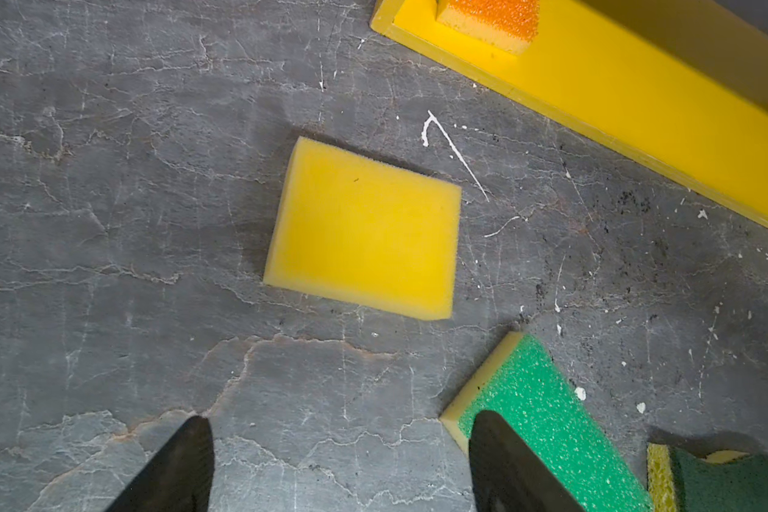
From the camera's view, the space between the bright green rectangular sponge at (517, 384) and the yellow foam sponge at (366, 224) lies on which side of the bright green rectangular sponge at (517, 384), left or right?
Left

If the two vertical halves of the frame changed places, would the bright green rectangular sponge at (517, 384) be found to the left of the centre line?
Yes

